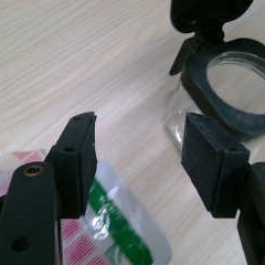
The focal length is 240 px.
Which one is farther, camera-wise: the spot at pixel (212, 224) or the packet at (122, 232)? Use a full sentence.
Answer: Measured from the camera, the farther of the spot at pixel (212, 224) and the packet at (122, 232) is the spot at pixel (212, 224).
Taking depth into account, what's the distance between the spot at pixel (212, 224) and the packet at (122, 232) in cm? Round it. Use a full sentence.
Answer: Going straight from the spot at pixel (212, 224) to the packet at (122, 232) covers 11 cm.
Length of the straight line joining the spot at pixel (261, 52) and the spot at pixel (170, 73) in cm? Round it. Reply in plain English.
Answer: Straight-line distance, the spot at pixel (261, 52) to the spot at pixel (170, 73): 9 cm.
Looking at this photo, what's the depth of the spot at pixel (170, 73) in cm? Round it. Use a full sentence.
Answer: The spot at pixel (170, 73) is at a depth of 25 cm.
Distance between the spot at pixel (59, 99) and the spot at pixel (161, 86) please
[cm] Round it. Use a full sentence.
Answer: From the spot at pixel (59, 99) to the spot at pixel (161, 86) it is 11 cm.
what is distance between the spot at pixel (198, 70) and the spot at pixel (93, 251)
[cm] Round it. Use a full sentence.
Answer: The distance of the spot at pixel (198, 70) from the spot at pixel (93, 251) is about 13 cm.
